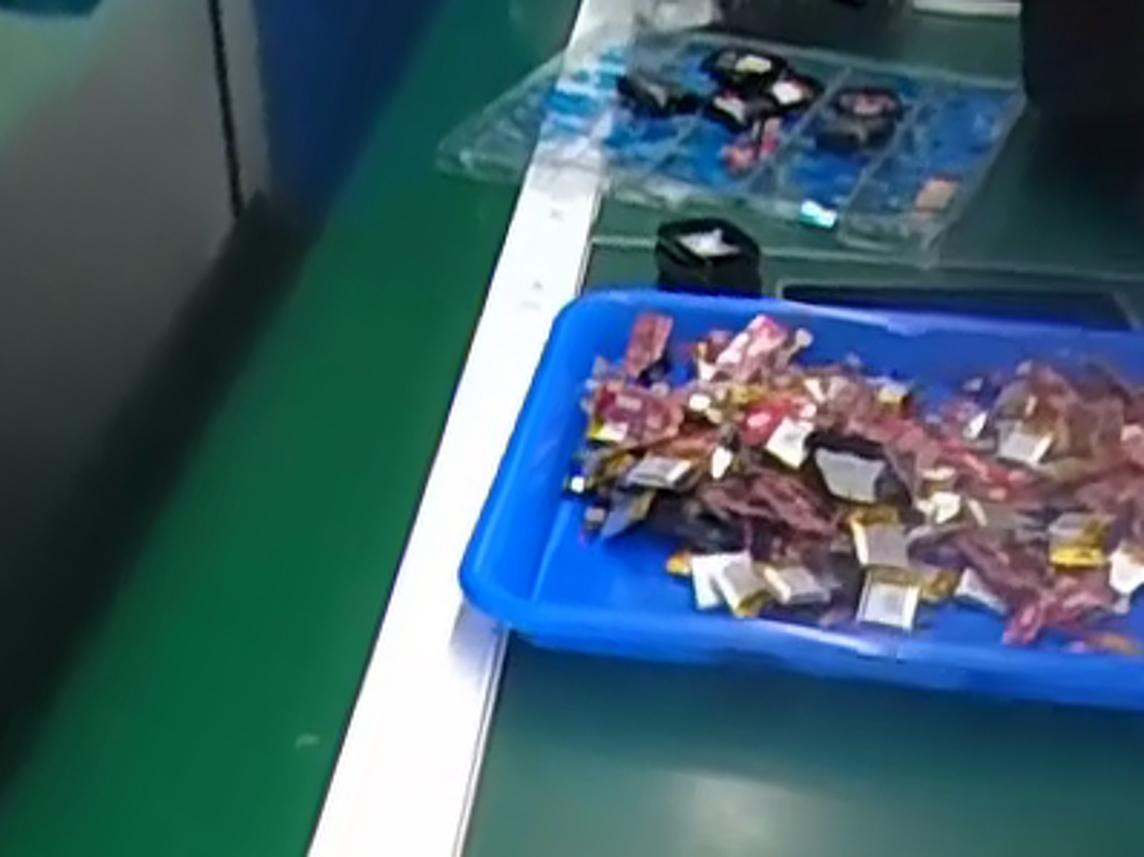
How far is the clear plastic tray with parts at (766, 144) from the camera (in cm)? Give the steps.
Edge pixels: (485, 105), (978, 184)
Physical size ≈ 29.6 cm
Size in the image = √((978 − 485)² + (184 − 105)²) = 499 px
Focal length ≈ 1720 px
Distance = focal length × physical size ÷ size in the image = 1720 × 29.6 ÷ 499 = 102.0 cm
